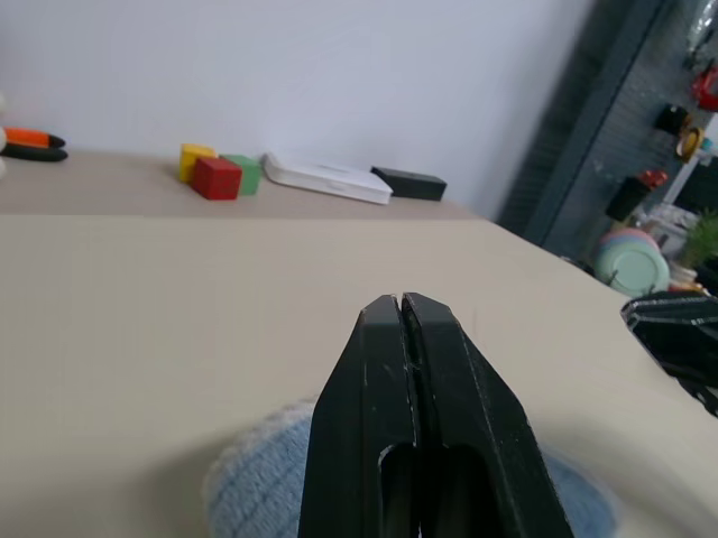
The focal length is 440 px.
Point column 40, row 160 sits 18 in from the camera.
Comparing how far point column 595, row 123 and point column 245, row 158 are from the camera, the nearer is point column 245, row 158.
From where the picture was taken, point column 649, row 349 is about 6 in away.
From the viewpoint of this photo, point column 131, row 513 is 6 in away.
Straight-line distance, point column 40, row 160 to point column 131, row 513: 17 in.
